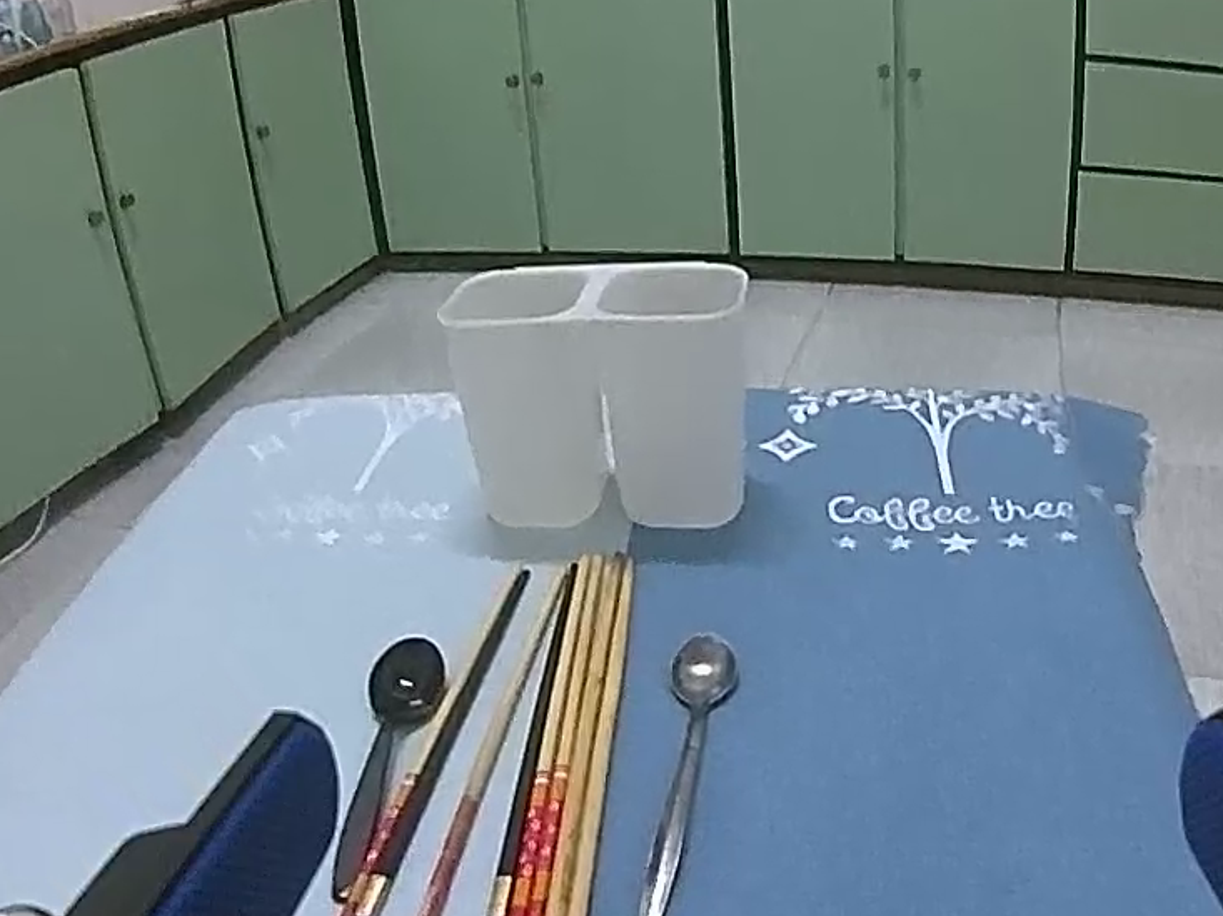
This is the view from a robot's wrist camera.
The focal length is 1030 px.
To swap the places of the black spoon at [406, 678] and the metal spoon at [703, 669], which way in the image must the metal spoon at [703, 669] move, left or right?
left
Which half of the photo would you search to find the black spoon at [406, 678], left or right?
left
